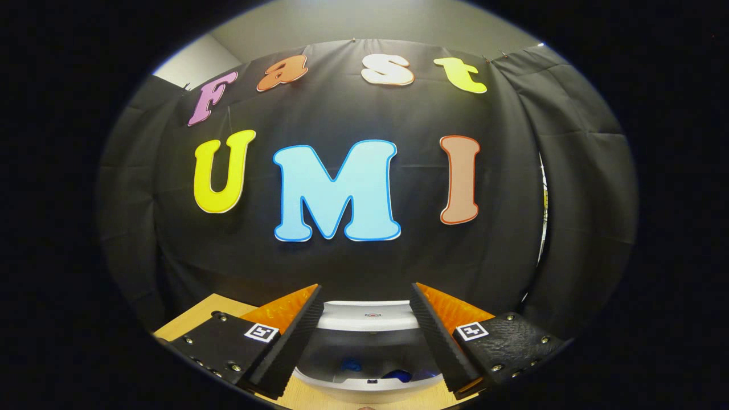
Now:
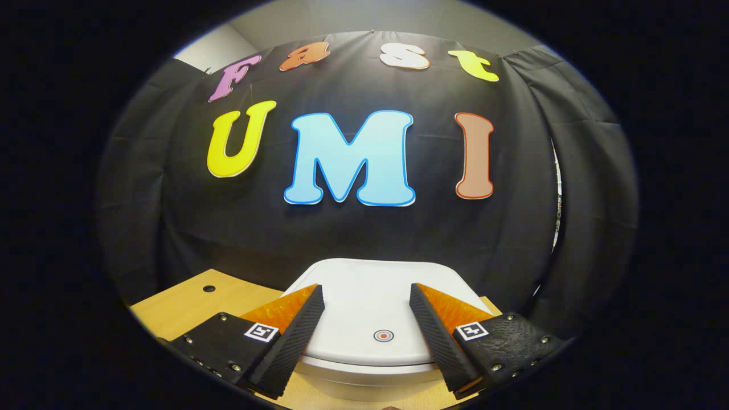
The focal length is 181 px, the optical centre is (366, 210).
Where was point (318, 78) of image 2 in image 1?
[297, 102]
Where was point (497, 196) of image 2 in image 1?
[482, 217]
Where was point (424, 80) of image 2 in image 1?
[408, 98]
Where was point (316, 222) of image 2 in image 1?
[308, 256]
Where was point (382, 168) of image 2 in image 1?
[367, 204]
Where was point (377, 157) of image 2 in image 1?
[362, 193]
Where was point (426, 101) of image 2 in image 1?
[410, 123]
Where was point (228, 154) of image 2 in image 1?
[214, 188]
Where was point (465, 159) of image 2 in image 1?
[449, 185]
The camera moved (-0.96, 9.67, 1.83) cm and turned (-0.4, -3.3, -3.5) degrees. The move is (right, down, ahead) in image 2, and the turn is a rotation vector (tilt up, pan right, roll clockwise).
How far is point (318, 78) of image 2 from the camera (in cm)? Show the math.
Match in image 1: (297, 102)
Lens distortion: too large to triangulate
Estimated depth ~ 43.1 cm
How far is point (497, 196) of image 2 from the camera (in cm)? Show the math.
Match in image 1: (482, 217)
Lens distortion: too large to triangulate
Estimated depth ~ 46.1 cm
